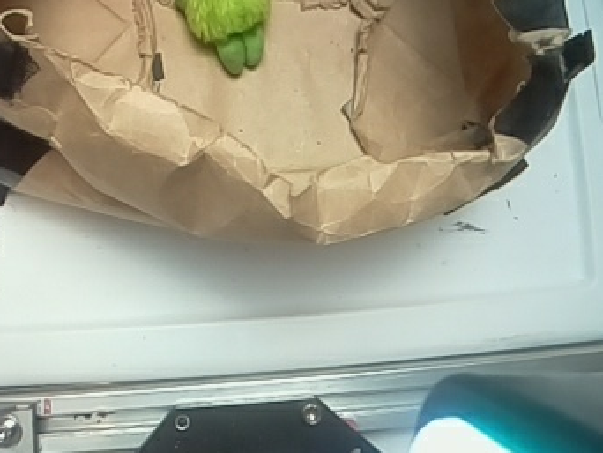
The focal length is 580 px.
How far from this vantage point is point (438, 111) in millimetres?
306

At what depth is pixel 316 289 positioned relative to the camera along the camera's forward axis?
0.292m

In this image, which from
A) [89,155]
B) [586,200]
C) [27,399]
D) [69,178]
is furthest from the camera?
[586,200]

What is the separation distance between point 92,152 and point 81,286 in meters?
0.115

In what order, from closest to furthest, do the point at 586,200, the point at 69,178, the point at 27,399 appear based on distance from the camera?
the point at 69,178, the point at 27,399, the point at 586,200

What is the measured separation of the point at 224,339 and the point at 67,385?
8.1 cm

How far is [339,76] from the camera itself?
0.302m

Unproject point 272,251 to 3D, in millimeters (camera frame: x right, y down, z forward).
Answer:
(-13, 12, 290)

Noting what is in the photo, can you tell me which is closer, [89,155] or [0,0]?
[89,155]

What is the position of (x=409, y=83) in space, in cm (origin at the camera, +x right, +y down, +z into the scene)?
(5.5, -7.1, 30.6)

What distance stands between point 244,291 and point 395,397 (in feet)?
0.294

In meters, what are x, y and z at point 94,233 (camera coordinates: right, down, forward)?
(-0.100, 0.004, 0.276)

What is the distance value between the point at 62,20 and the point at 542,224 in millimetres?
262

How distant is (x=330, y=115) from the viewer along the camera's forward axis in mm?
300

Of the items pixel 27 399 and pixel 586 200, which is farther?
pixel 586 200

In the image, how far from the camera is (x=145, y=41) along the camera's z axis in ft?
0.914

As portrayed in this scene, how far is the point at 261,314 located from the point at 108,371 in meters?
0.080

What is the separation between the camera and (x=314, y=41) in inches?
11.87

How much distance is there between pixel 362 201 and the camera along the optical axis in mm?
186

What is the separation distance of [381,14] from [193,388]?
0.687 feet

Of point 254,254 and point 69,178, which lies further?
point 254,254

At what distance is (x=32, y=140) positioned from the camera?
0.203m

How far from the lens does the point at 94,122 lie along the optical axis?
168 mm
